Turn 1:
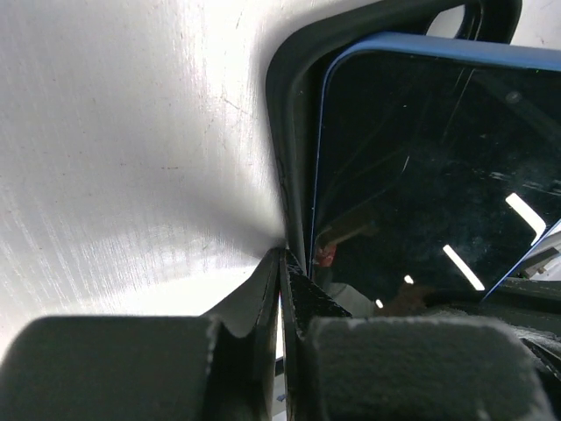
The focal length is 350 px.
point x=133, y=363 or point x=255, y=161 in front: Point x=133, y=363
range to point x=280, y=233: 13.8 centimeters
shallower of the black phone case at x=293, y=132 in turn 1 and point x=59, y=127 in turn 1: Point x=59, y=127 in turn 1
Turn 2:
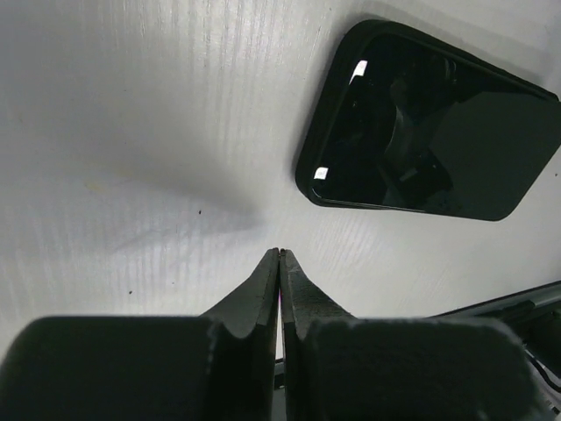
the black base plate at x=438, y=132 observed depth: 15.7 centimeters
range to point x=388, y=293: 25.3 centimeters
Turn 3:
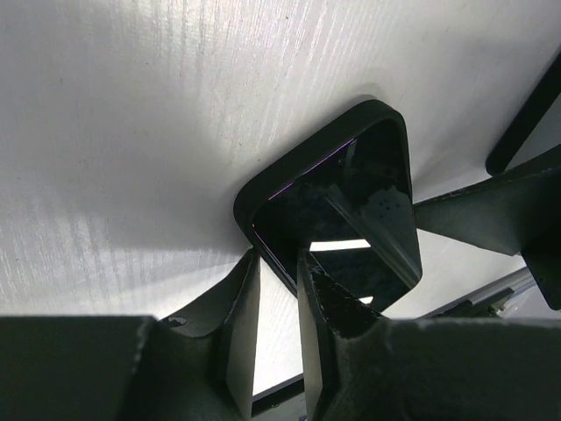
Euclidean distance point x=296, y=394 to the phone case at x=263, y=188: 25.2 centimeters
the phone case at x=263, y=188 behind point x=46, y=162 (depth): 3.6 centimeters
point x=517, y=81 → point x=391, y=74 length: 9.8 centimeters
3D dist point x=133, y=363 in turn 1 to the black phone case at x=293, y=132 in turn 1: 7.9 centimeters
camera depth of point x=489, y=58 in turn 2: 16.1 centimeters
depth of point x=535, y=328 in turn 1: 13.2 centimeters
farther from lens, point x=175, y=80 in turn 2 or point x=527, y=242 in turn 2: Point x=527, y=242 in turn 2
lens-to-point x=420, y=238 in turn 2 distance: 22.9 centimeters
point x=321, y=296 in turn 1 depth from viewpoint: 9.2 centimeters
